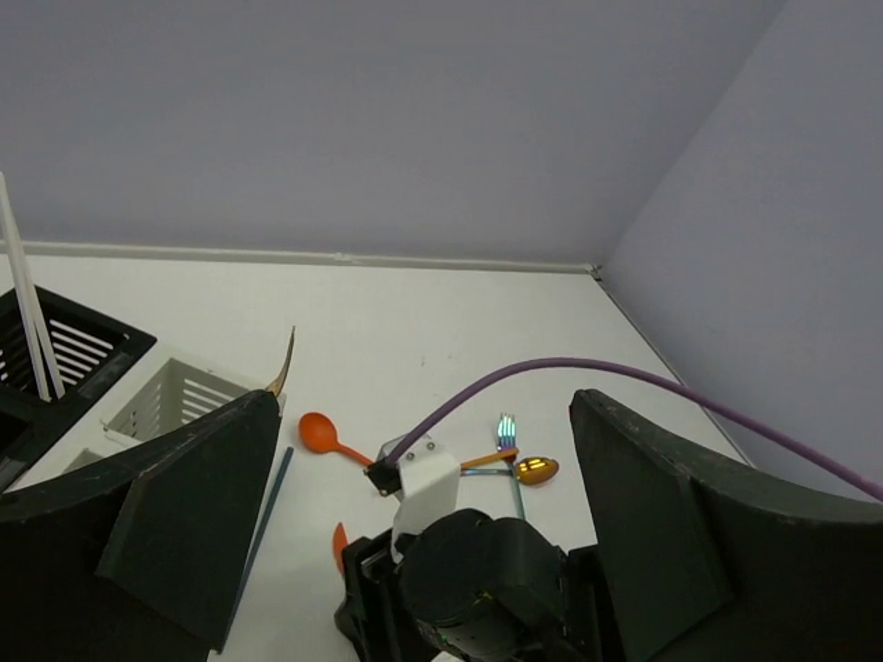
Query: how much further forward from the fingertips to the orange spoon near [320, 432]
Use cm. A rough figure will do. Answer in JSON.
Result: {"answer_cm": 19}
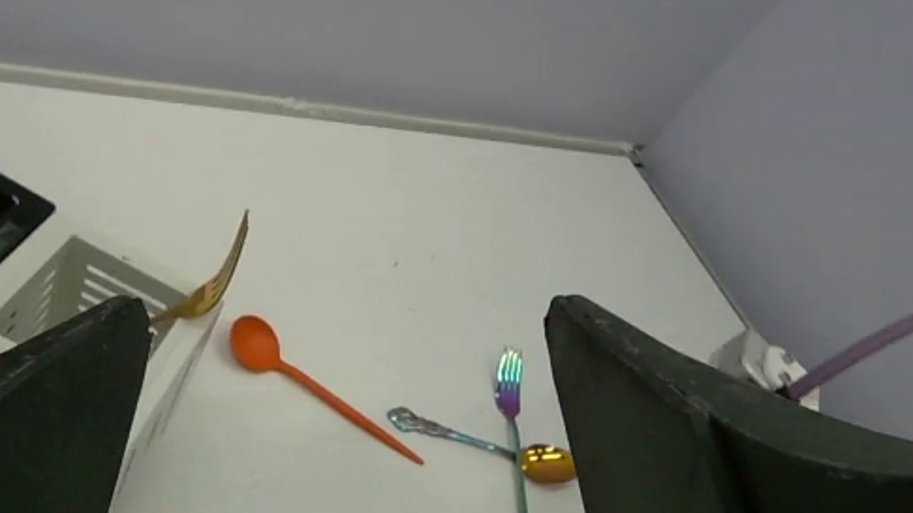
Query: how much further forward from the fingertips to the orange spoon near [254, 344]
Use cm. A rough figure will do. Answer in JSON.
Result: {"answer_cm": 19}
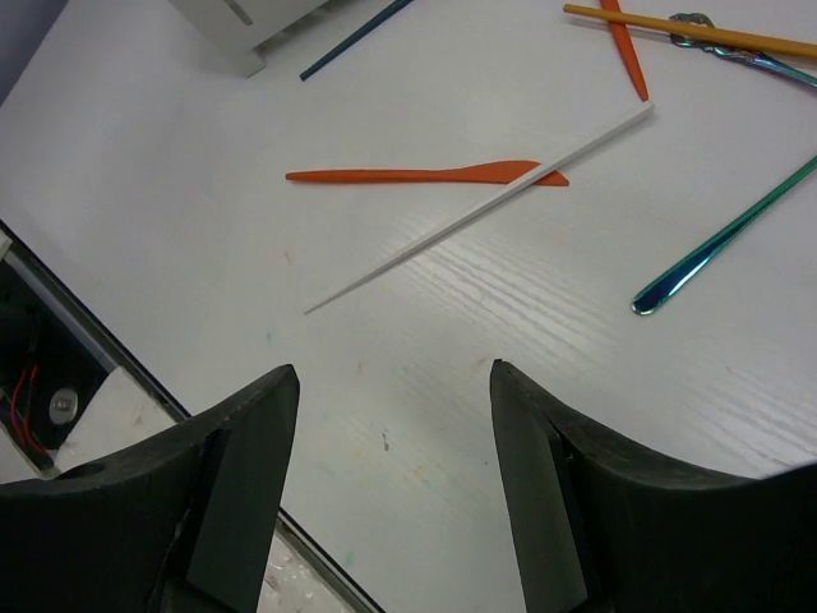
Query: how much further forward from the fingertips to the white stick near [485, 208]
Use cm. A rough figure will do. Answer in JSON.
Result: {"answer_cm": 15}
